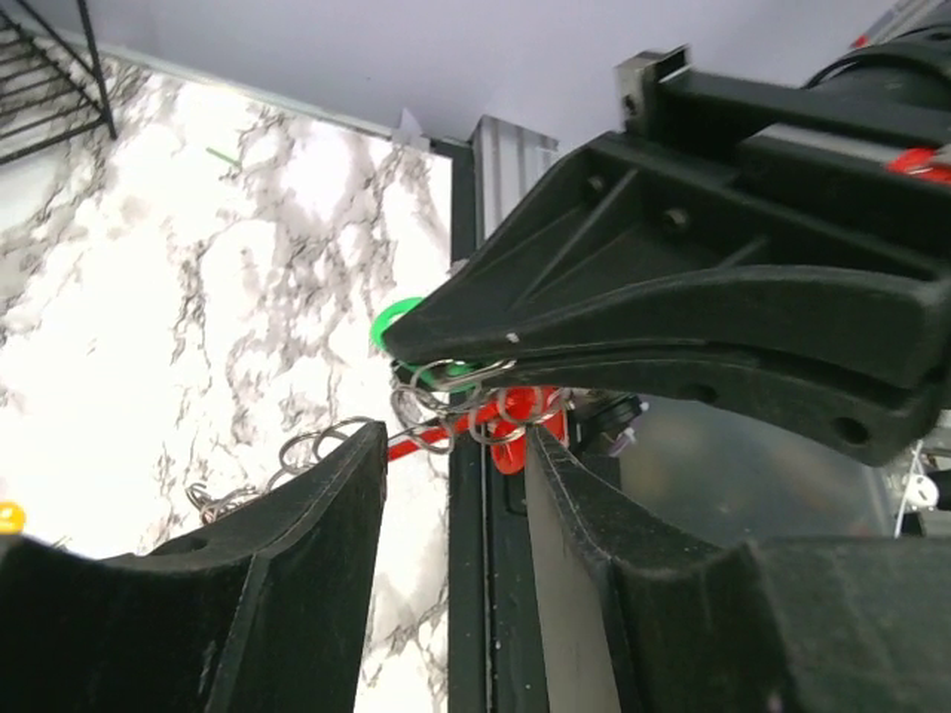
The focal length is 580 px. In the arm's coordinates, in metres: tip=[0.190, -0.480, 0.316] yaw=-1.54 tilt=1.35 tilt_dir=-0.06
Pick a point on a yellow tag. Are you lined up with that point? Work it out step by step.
Yellow tag: pixel (11, 513)
Where the gripper would land if it went straight down: (300, 567)
Error right in the picture ~ -0.167 m
Error up in the picture ~ 0.021 m
Picture right, in the arm's axes = (cos(yaw), sin(yaw)) = (cos(-1.54), sin(-1.54)) = (0.031, -1.000)
Picture up, in the arm's axes = (-sin(yaw), cos(yaw)) = (1.000, 0.031)
Move = error right * picture right + error up * picture up = -0.167 * (0.031, -1.000) + 0.021 * (1.000, 0.031) = (0.016, 0.168) m
Target = tip + move = (0.190, -0.480) + (0.016, 0.168) = (0.206, -0.312) m
Length of the move = sqrt(0.016**2 + 0.168**2) = 0.169 m
Lined up (within 0.02 m)? 0.169 >= 0.02, so no
